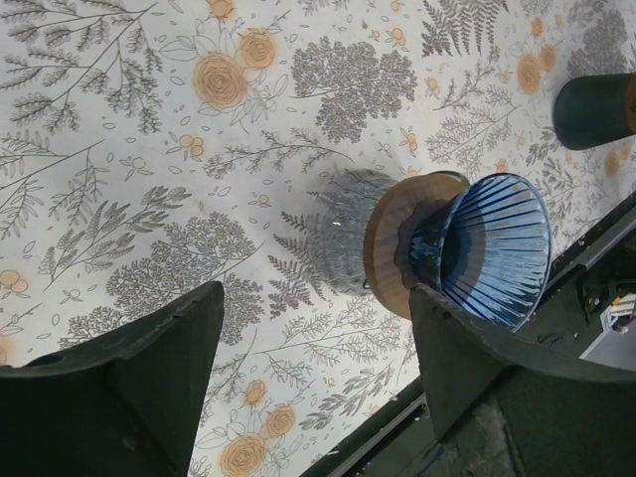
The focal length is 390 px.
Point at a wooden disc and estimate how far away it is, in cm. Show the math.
Location: (420, 194)
Edge pixels: (376, 298), (430, 175)
Size in pixels = √((430 - 376)² + (298 - 175)²) = 134 px
True size ≈ 8.7 cm
Depth = focal length · true size / size in pixels = 390 · 8.7 / 134 = 25.3 cm
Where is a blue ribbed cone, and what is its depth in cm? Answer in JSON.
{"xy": [480, 250], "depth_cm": 26.2}
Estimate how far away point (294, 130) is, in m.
0.319
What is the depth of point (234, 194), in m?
0.300
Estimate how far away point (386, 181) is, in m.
0.364
